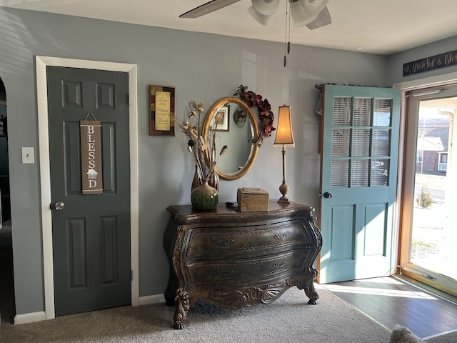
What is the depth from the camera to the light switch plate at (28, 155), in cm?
254.5
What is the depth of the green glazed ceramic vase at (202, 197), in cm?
266.6
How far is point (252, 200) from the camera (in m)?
2.699
